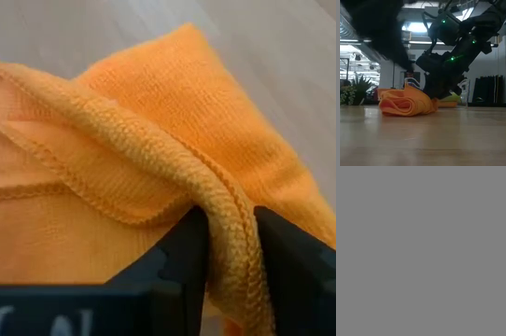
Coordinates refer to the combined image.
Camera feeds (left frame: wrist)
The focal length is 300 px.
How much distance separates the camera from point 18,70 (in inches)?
5.31

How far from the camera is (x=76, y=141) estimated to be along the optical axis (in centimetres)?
12.6

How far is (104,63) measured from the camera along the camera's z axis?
5.37 inches

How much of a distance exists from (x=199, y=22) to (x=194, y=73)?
0.173 ft

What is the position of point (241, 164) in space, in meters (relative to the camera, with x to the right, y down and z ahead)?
(0.027, -0.001, 0.109)

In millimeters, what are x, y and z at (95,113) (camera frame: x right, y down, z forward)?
(-26, -20, 114)

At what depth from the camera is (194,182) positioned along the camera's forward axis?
0.096m

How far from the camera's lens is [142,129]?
0.356 ft

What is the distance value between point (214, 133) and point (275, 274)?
54mm

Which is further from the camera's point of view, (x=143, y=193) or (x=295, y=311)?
(x=143, y=193)

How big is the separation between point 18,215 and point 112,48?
100 mm

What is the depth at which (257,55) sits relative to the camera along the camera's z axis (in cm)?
14.3

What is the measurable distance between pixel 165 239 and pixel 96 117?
0.187ft

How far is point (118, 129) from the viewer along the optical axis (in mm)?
110

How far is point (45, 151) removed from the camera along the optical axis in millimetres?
128

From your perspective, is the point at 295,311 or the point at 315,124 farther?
the point at 315,124

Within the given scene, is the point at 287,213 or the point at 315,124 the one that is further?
the point at 315,124
